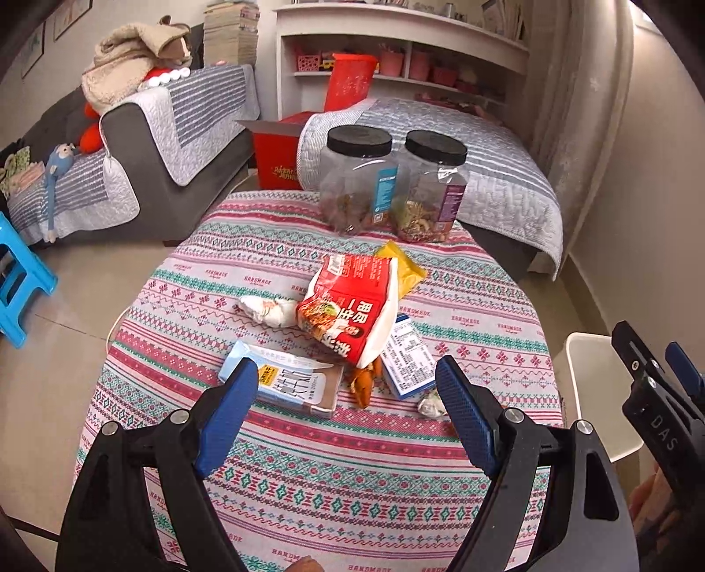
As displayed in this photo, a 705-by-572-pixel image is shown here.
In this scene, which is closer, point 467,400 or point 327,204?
point 467,400

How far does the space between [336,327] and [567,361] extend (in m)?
0.35

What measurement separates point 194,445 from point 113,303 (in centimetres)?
88.7

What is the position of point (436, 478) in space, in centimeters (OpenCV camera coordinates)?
(8.9, 18.8, 21.3)

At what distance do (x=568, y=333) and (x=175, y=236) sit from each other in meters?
1.28

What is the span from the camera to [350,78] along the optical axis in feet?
2.02

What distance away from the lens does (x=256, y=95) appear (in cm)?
96.2

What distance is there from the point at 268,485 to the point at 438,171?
426mm

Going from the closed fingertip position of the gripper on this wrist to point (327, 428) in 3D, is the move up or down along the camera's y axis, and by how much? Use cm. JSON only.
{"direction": "down", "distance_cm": 10.3}

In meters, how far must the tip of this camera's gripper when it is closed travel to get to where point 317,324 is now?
0.13

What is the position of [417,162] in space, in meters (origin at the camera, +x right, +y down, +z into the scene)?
(0.096, -0.179, 0.337)

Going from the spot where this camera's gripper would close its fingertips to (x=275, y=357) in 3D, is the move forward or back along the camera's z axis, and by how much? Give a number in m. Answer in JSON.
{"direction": "forward", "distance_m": 0.137}

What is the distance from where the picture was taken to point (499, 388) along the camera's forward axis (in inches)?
10.87

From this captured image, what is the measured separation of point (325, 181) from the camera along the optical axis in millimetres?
385

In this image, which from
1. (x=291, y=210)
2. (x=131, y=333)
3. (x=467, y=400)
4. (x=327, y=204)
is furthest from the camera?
(x=291, y=210)

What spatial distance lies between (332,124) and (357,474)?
0.58 meters

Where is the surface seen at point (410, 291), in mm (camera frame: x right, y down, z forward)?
(86, 0, 363)

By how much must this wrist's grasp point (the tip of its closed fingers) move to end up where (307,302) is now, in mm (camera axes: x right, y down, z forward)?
(-40, -23, 142)

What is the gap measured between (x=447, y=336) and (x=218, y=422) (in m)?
0.30

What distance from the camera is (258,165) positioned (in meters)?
0.84

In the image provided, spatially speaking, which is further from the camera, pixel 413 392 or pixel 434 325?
pixel 434 325

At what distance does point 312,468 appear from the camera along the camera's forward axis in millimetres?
219

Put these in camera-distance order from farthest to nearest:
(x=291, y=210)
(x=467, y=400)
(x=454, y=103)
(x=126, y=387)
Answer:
(x=454, y=103), (x=291, y=210), (x=126, y=387), (x=467, y=400)

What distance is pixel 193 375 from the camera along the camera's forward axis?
0.875ft

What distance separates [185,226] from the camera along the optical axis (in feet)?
2.40

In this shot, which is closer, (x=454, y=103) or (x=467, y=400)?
(x=467, y=400)

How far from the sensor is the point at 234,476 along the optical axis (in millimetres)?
203
